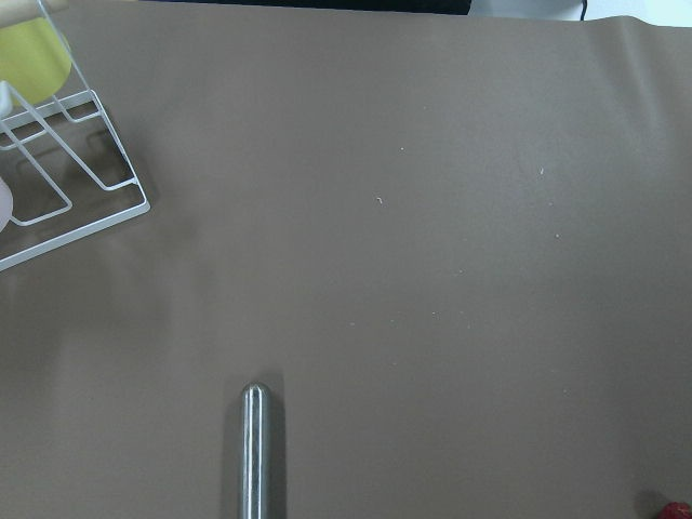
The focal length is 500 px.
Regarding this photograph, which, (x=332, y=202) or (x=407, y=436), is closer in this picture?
(x=407, y=436)

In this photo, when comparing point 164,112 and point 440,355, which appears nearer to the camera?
point 440,355

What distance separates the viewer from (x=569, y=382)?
1.464 ft

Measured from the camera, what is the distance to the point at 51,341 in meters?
0.399

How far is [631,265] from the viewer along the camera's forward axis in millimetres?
496

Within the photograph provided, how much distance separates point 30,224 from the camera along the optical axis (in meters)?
0.427

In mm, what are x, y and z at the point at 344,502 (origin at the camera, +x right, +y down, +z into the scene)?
(-2, 185, 389)

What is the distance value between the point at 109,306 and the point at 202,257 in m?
0.084

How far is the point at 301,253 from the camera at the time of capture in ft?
1.488

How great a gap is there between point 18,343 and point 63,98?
9.06 inches

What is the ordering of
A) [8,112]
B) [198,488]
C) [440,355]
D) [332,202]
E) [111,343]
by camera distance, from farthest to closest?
[332,202]
[440,355]
[111,343]
[198,488]
[8,112]

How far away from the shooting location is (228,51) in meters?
0.517

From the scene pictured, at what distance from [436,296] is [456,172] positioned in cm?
13.4

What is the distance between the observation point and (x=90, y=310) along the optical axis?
0.411 m

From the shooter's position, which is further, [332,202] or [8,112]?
[332,202]

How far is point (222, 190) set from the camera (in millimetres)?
463

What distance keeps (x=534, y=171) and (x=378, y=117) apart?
17.0 cm

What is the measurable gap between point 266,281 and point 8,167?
250 millimetres

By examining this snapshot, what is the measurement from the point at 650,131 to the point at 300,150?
391mm

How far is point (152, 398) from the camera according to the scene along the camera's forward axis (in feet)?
1.296

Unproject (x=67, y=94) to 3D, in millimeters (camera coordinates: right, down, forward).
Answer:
(-263, -158, 473)

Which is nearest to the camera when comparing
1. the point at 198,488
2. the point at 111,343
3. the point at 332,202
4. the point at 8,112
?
the point at 8,112

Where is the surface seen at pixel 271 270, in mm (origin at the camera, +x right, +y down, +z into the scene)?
(-66, 7, 444)
